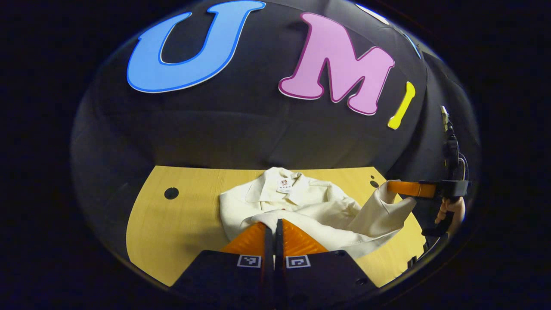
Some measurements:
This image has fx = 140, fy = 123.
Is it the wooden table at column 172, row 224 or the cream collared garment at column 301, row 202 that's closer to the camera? The wooden table.
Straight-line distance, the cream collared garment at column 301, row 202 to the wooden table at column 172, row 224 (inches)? 16.0 in.
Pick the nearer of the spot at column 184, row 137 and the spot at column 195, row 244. The spot at column 195, row 244.
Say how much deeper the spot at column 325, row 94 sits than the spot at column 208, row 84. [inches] 2.7 in.
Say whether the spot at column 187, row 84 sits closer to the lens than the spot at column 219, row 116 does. Yes.
